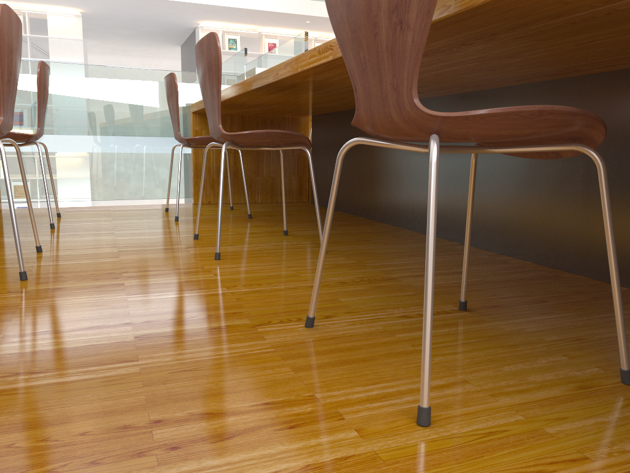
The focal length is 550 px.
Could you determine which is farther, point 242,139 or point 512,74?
point 242,139

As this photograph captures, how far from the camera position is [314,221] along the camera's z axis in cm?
265

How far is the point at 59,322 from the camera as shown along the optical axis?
3.54ft

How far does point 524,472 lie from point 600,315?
0.70m

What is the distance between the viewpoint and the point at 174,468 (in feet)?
1.94

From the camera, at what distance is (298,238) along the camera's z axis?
2.15m

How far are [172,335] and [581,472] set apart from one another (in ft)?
2.28

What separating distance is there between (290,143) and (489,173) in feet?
2.29

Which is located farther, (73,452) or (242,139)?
(242,139)

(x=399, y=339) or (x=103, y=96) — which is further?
(x=103, y=96)

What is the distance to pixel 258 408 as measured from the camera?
0.73 metres

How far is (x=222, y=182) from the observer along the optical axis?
1712 millimetres

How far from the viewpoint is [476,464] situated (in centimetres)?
61

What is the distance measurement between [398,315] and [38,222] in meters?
1.98

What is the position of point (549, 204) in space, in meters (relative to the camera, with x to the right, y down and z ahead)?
(0.71, -0.10, 1.65)

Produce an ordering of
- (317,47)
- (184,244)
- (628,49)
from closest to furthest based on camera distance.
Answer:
(628,49), (317,47), (184,244)

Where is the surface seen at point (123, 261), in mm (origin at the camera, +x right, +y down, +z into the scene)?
(-583, 76, 1664)

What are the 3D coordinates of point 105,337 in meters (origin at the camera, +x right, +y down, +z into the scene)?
(-0.38, 0.18, 1.00)

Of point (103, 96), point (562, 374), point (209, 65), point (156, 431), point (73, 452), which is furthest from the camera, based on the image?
point (103, 96)

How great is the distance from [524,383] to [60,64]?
9.88 ft

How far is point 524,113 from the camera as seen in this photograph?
70 cm

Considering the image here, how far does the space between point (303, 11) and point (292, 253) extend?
718 centimetres

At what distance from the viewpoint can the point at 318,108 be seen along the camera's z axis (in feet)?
9.25
